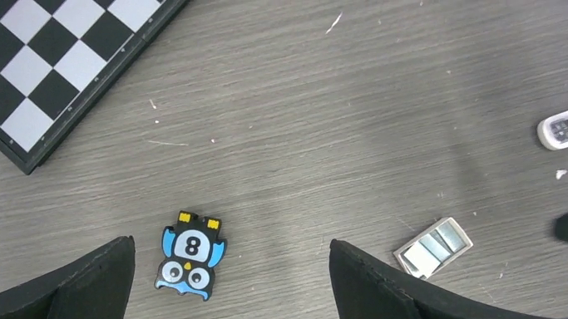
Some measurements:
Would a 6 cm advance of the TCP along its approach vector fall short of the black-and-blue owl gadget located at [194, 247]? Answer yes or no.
yes

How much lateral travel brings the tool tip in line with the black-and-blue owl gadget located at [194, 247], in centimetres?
The lateral offset of the black-and-blue owl gadget located at [194, 247] from the gripper fingertips is 3.3 cm to the left.

